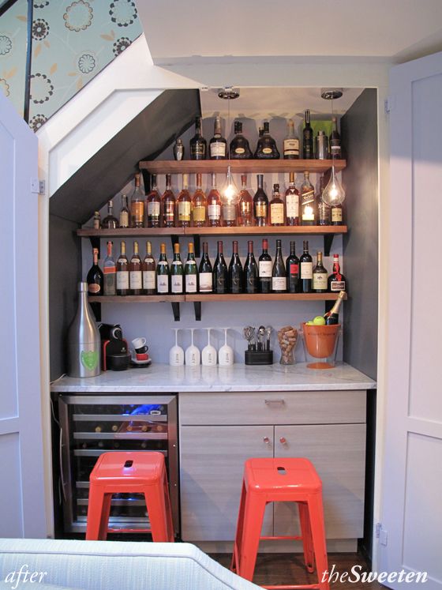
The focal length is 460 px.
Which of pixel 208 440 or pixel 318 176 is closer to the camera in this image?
pixel 208 440

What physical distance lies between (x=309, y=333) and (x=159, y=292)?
2.84ft

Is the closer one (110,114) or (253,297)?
(110,114)

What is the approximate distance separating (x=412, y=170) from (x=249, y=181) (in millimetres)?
1081

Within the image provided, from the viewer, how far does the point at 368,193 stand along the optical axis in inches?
87.4

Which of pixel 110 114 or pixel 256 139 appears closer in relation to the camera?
pixel 110 114

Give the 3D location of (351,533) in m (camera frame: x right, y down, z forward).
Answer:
(0.63, 1.15, 2.19)

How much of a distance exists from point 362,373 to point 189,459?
977mm

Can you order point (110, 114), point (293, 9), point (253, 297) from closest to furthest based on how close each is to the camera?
point (293, 9)
point (110, 114)
point (253, 297)

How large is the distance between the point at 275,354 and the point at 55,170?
1.59 metres

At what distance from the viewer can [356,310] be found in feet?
8.06

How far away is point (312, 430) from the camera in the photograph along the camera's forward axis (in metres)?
2.20

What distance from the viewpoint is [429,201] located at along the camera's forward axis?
1.85 meters

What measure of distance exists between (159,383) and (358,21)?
175 cm

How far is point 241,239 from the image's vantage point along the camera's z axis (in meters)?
2.75

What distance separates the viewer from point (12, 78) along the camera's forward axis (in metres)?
2.17

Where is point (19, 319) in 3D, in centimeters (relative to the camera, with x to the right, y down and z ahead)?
(-84, 10, 191)

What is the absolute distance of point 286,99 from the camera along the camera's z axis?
2404mm

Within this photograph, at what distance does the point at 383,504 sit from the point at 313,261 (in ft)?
4.50

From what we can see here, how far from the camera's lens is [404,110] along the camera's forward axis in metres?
1.91

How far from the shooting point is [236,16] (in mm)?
1685

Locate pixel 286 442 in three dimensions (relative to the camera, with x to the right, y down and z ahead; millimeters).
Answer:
(314, 711, 2197)

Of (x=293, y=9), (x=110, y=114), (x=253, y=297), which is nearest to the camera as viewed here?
(x=293, y=9)
